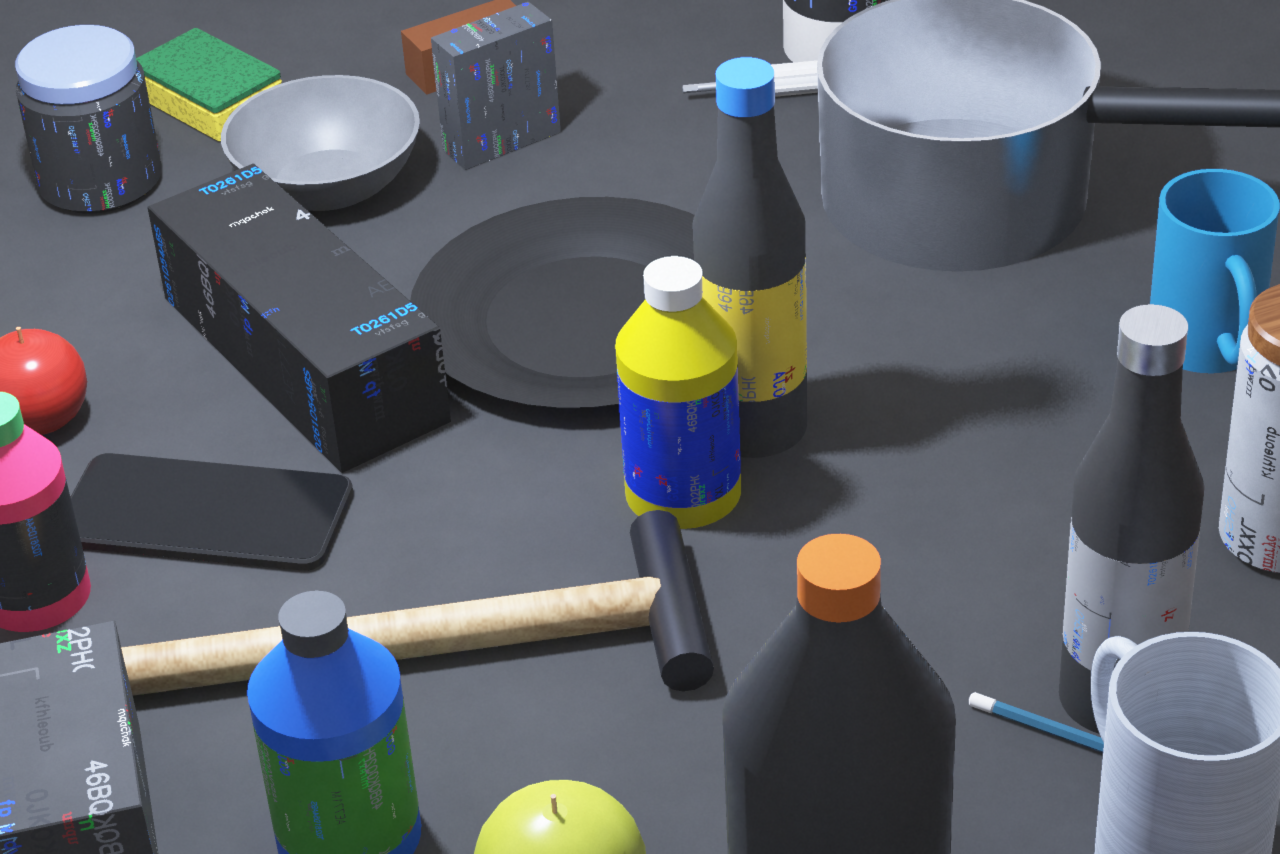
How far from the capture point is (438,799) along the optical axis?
131.5 centimetres

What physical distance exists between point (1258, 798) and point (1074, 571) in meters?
0.15

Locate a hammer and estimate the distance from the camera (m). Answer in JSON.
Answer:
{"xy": [484, 623], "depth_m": 1.379}

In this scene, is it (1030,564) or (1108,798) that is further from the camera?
(1030,564)

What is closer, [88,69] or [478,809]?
[478,809]

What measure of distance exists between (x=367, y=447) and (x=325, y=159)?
30.6 centimetres

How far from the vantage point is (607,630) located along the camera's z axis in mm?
1393

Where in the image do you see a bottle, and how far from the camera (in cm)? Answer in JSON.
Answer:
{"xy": [1133, 510], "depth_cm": 123.7}

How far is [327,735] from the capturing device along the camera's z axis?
47.65 inches

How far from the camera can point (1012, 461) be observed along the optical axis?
4.892 ft

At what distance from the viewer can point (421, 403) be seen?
4.981 feet

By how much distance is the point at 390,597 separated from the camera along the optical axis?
4.688 ft

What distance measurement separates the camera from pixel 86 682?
4.211ft

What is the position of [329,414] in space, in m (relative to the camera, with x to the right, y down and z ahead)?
(-0.170, -0.007, 1.486)

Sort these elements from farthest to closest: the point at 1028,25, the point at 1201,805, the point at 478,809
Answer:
the point at 1028,25 → the point at 478,809 → the point at 1201,805

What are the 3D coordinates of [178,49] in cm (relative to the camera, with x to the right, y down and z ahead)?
(-30.9, -25.3, 181.5)

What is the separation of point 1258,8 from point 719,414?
2.086 ft

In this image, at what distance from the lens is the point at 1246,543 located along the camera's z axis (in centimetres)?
140.3

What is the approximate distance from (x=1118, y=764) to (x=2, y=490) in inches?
22.46
